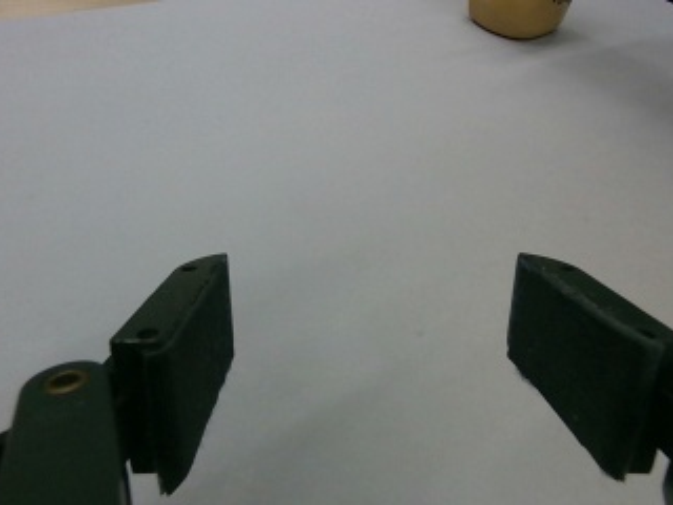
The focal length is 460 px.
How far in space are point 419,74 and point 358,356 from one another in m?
0.219

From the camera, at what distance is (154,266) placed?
178 millimetres

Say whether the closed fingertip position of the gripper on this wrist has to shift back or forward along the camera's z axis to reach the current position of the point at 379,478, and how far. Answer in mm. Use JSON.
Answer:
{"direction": "forward", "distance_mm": 22}

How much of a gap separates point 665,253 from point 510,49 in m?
0.208

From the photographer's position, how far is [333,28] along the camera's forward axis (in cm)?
34.1

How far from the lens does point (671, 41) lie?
1.316ft

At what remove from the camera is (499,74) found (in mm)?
320

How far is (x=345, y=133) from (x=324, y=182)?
0.144 ft

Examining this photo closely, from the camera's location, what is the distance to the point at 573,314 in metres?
0.081

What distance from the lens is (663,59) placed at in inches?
14.60

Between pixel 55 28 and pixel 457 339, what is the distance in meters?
0.317

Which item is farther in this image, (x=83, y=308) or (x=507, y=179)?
(x=507, y=179)

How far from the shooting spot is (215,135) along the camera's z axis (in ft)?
0.782

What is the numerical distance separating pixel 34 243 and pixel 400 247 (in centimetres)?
14.9

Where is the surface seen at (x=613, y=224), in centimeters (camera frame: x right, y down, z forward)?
(13.7, -1.4, 22.6)

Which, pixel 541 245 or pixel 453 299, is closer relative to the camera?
pixel 453 299

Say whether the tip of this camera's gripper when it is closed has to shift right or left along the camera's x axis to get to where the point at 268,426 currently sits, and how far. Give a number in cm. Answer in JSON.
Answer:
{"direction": "left", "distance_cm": 3.0}

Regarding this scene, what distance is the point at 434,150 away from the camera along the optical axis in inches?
9.88

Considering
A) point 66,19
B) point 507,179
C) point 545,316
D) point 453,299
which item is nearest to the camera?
point 545,316

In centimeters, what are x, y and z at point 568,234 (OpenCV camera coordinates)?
(11.1, -0.8, 21.7)

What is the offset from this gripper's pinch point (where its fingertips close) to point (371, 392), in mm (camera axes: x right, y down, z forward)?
(3, 39, 40)

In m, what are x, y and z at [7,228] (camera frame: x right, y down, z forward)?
(-0.133, -0.010, 0.183)

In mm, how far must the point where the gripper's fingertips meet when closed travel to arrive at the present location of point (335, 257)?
79

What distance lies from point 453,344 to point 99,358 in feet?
0.405

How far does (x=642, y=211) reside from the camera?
0.235 metres

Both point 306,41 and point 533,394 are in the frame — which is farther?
point 306,41

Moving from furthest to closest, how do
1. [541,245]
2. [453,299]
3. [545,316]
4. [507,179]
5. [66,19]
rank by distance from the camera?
1. [66,19]
2. [507,179]
3. [541,245]
4. [453,299]
5. [545,316]
